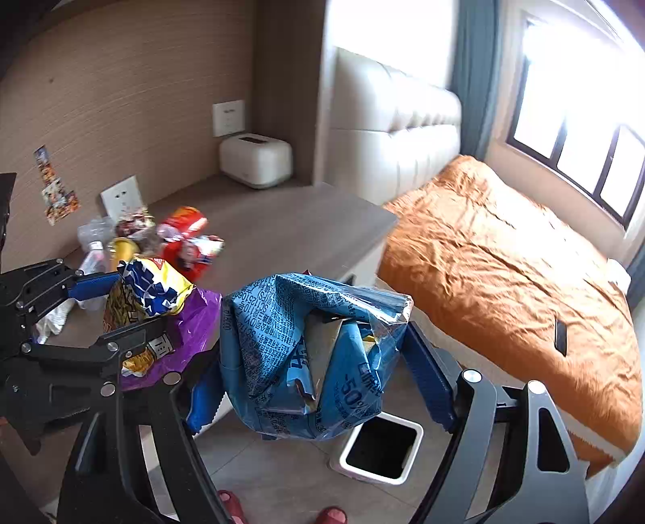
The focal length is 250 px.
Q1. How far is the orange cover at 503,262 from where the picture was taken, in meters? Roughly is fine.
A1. Close to 0.83m.

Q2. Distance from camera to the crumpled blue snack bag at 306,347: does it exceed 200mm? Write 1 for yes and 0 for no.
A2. 0

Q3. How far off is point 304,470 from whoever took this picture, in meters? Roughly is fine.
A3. Close to 0.68m.

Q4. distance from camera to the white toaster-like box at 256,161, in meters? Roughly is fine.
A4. Looks like 0.46m.

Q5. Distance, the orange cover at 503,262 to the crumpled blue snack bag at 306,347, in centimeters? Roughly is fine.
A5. roughly 107cm

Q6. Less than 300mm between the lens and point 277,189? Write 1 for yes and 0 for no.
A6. 0

